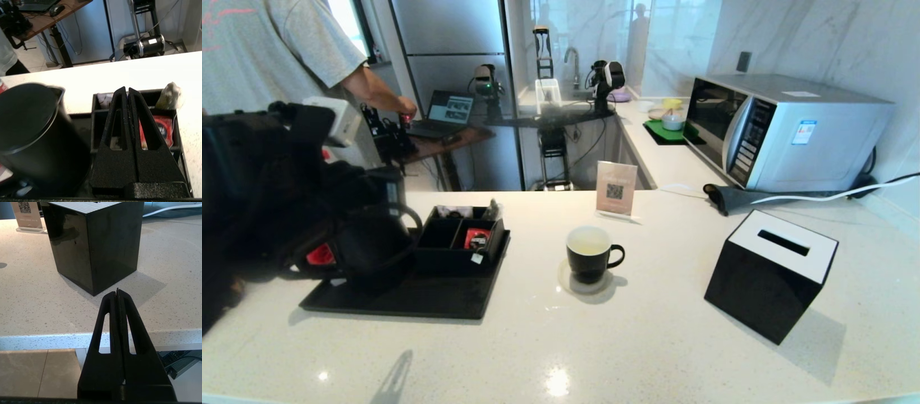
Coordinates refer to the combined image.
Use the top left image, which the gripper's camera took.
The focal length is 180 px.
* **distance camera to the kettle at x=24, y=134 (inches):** 9.7
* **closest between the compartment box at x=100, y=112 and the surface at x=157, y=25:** compartment box at x=100, y=112
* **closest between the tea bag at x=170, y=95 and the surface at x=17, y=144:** surface at x=17, y=144
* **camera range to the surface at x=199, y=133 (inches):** 15.2
